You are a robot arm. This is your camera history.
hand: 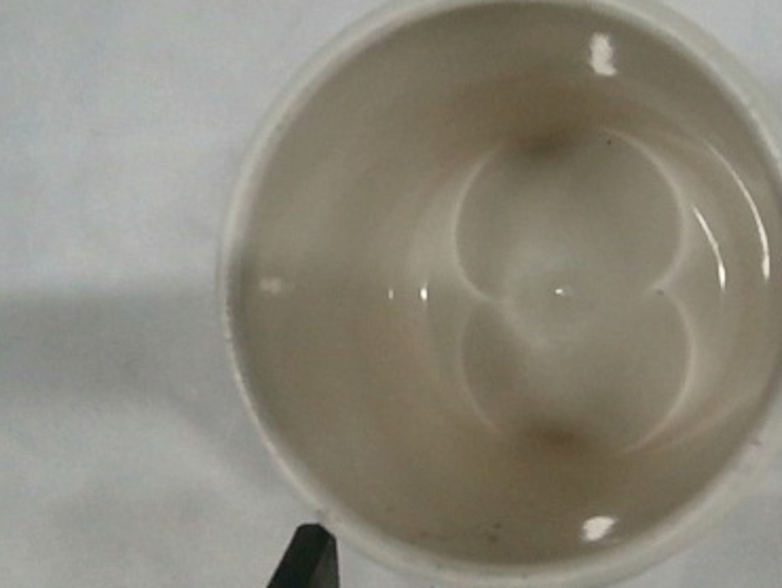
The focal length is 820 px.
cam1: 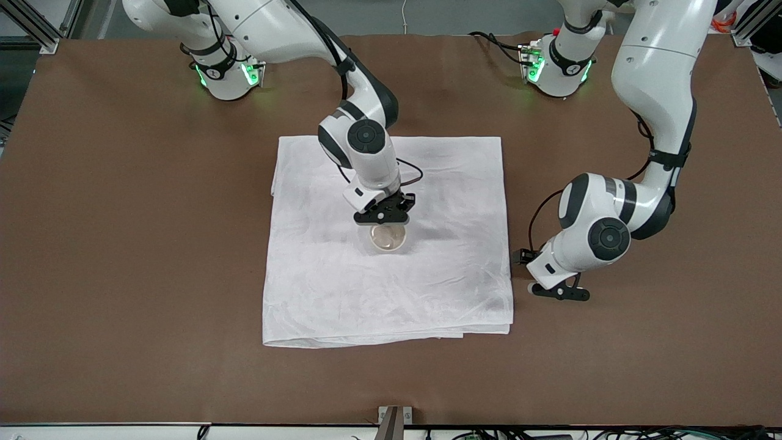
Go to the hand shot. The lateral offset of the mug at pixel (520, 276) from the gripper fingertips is 20 millimetres right.
